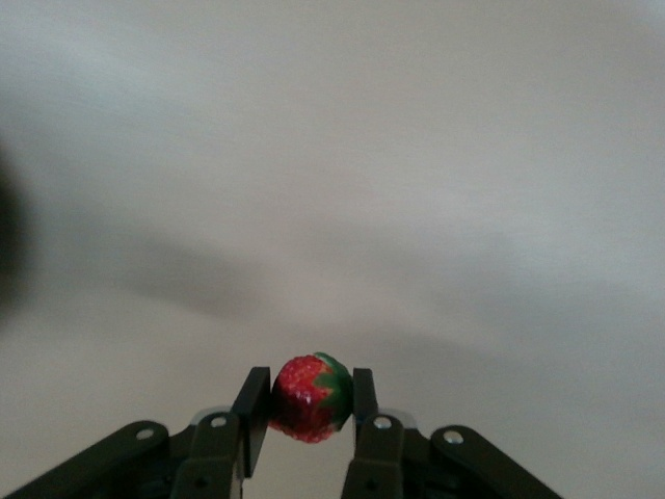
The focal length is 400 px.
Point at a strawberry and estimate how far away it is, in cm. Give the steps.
Position in the image: (313, 389)
Edge pixels: (308, 442), (315, 354)
Apparent span = sqrt((315 - 308)^2 + (442 - 354)^2) = 88 px
Actual span ≈ 3.1 cm
Distance from the camera = focal length * actual span / apparent span = 400 * 3.1 / 88 = 14.1 cm
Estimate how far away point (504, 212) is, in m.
0.264
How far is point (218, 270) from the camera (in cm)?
25.8
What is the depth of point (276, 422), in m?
0.149
